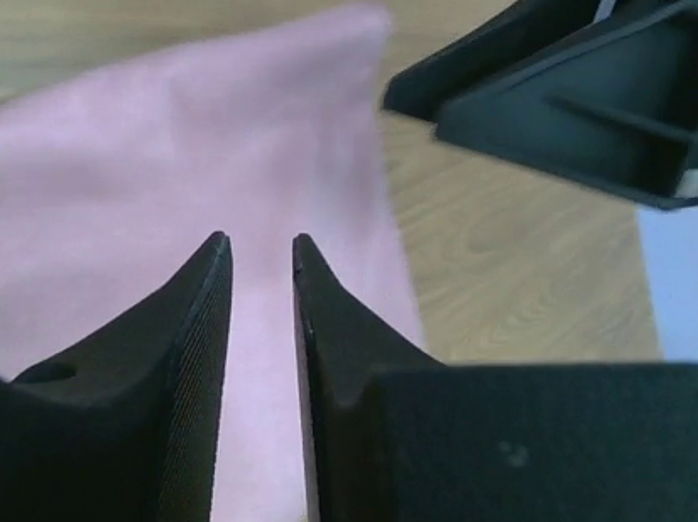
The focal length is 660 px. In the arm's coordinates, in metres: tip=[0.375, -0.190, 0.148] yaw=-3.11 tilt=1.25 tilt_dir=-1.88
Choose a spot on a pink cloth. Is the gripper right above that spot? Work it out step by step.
Pink cloth: pixel (2, 232)
Where the gripper would land: (16, 276)
Gap right in the image: about -0.008 m
Gap up in the image: about 0.015 m
Image right, in the arm's axes = (cos(yaw), sin(yaw)) = (cos(-3.11), sin(-3.11)) = (-1.000, -0.032)
Image up, in the arm's axes = (-sin(yaw), cos(yaw)) = (0.032, -1.000)
Move = gap right * image right + gap up * image up = -0.008 * (-1.000, -0.032) + 0.015 * (0.032, -1.000) = (0.008, -0.015) m
New position = tip + move = (0.375, -0.190) + (0.008, -0.015) = (0.383, -0.205) m
Distance to move = sqrt(0.008^2 + (-0.015)^2) = 0.017 m
Lined up (within 0.02 m)? 0.017 < 0.02, so yes
